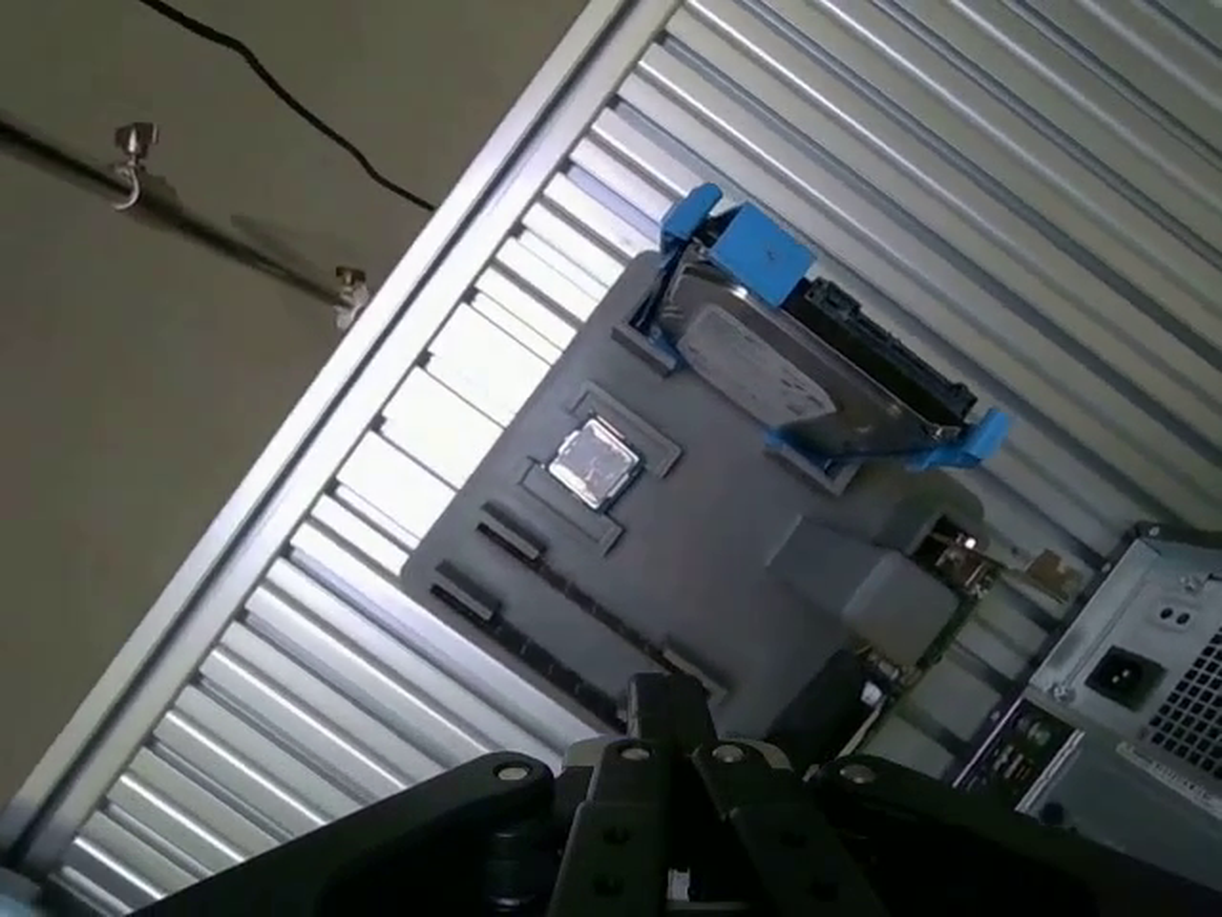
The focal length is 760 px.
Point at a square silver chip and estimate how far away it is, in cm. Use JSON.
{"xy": [596, 463], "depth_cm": 35.6}
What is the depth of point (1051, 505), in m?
0.380
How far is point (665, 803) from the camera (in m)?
0.099
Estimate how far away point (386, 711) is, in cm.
37.8
